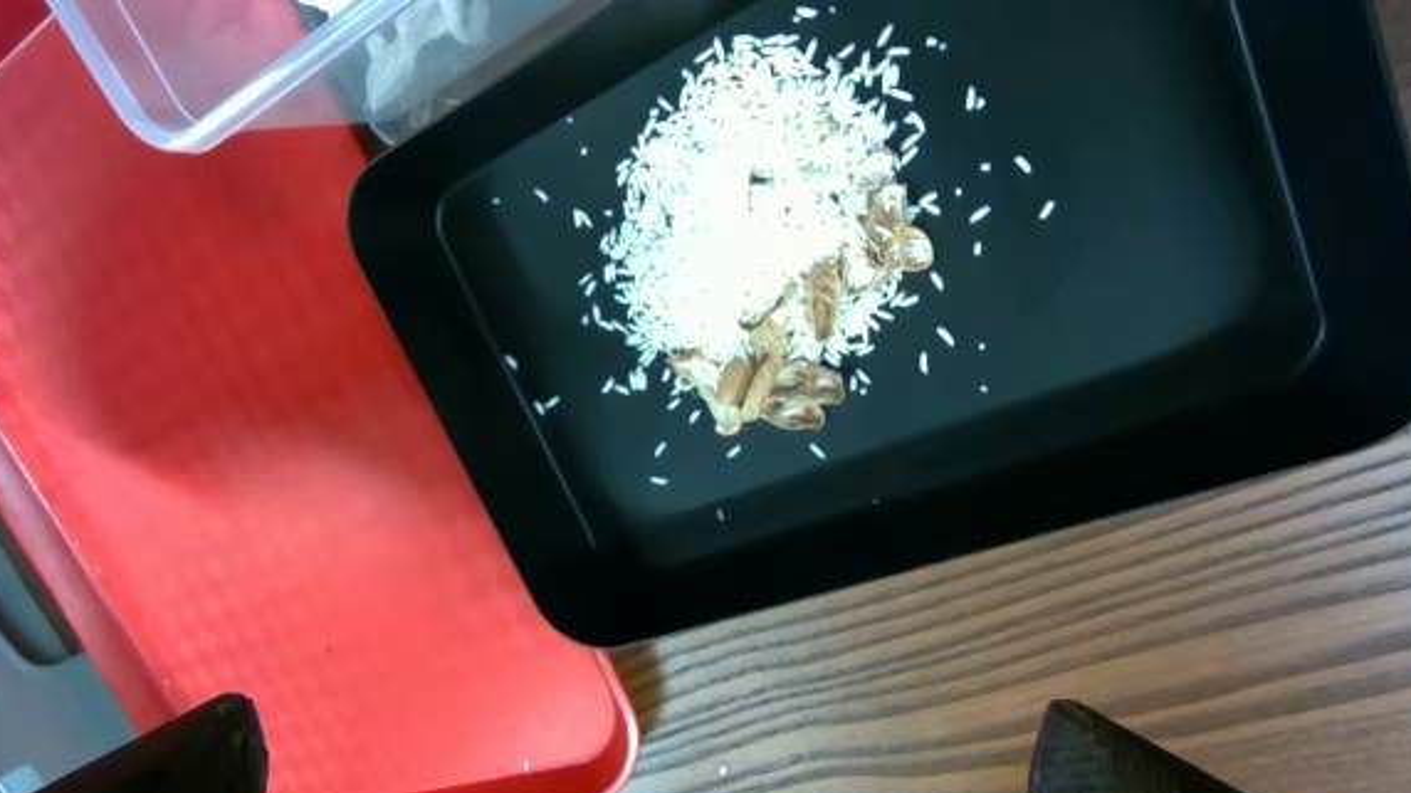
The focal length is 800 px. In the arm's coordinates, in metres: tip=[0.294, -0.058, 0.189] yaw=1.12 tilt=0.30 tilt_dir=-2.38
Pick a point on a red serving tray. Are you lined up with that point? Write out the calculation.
Red serving tray: at (124, 307)
Where the gripper would land: (809, 373)
Error right in the picture ≈ -0.308 m
Error up in the picture ≈ 0.005 m
Picture right, in the arm's axes = (cos(yaw), sin(yaw)) = (cos(1.12), sin(1.12)) = (0.436, 0.900)
Picture up, in the arm's axes = (-sin(yaw), cos(yaw)) = (-0.900, 0.436)
Move = error right × picture right + error up × picture up = -0.308 × (0.436, 0.900) + 0.005 × (-0.900, 0.436) = (-0.139, -0.275) m
New position = tip + move = (0.294, -0.058) + (-0.139, -0.275) = (0.155, -0.333) m
Length of the move = √((-0.139)² + (-0.275)²) = 0.308 m
Lined up (within 0.02 m)? 0.308 ≥ 0.02, so no
